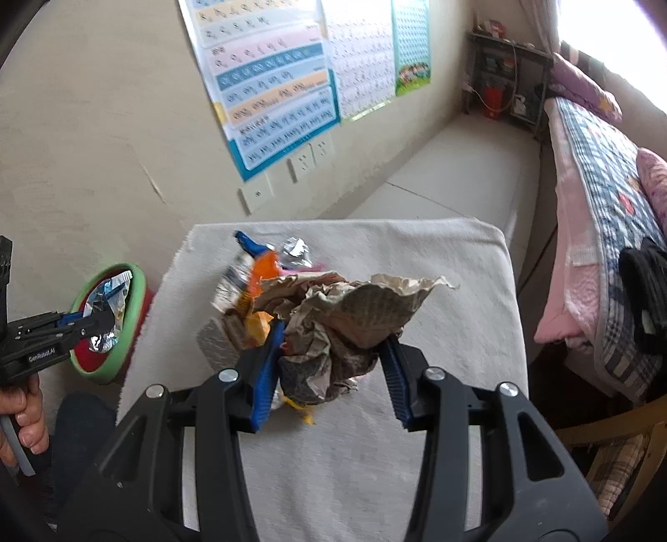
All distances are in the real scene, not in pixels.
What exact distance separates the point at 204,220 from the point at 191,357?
1.270ft

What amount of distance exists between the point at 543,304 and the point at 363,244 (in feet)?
1.350

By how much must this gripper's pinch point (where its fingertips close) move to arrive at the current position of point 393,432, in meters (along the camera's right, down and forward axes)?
(0.061, 0.136, 0.084)

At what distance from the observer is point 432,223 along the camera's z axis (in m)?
0.363

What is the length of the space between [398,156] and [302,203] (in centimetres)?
64.6

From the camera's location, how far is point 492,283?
11.57 inches

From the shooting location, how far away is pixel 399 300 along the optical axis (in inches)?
3.38

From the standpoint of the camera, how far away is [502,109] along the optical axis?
1442 millimetres

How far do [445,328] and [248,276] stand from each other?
0.247 metres

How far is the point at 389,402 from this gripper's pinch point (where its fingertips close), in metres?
0.162

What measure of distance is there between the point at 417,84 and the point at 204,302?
4.249 ft

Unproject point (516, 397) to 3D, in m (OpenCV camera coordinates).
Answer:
(0.057, 0.042, 0.055)

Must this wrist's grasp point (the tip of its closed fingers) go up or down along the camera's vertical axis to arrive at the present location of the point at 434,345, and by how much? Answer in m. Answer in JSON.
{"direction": "down", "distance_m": 0.057}

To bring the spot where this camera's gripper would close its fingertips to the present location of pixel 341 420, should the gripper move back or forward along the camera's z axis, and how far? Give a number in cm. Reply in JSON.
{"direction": "forward", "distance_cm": 9.9}

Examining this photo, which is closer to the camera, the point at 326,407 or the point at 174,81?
the point at 326,407

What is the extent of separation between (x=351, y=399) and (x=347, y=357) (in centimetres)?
18.1

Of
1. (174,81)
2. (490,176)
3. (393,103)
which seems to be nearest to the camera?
(174,81)

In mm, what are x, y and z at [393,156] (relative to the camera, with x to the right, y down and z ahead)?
(299, -511, 1147)

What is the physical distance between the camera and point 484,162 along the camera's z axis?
3.941ft

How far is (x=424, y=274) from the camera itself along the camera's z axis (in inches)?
12.53

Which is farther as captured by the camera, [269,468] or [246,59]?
[246,59]

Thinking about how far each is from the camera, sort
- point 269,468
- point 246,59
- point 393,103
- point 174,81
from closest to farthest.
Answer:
point 269,468
point 174,81
point 246,59
point 393,103

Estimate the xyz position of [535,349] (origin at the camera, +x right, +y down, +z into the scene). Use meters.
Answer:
(0.344, 0.148, 0.313)

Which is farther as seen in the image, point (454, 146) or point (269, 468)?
point (454, 146)

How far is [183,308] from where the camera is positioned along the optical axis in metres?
0.335

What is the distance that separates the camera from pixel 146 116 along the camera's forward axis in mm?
334

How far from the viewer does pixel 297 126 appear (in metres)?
0.647
